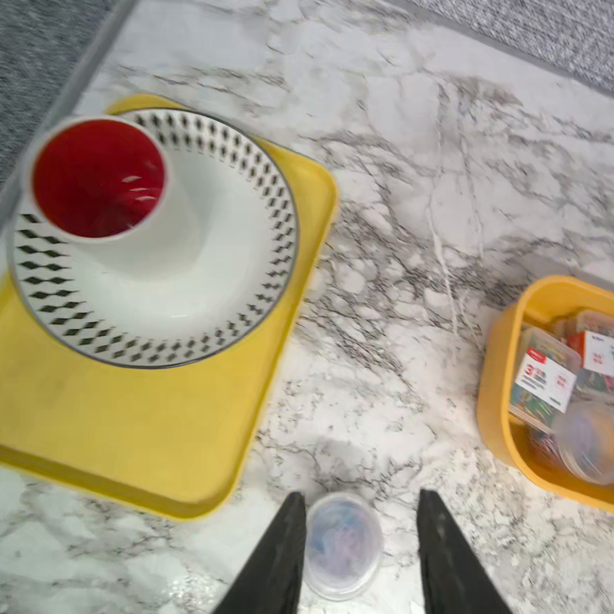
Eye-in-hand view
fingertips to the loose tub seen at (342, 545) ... 164 mm
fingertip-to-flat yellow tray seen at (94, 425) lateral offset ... Left: 198 mm
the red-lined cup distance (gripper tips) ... 274 mm
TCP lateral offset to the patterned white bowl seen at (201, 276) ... Left: 130 mm
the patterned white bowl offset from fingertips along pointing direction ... 207 mm
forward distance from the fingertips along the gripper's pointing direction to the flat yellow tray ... 132 mm
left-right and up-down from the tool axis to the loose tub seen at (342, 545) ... Left: 10 mm / down: 144 mm
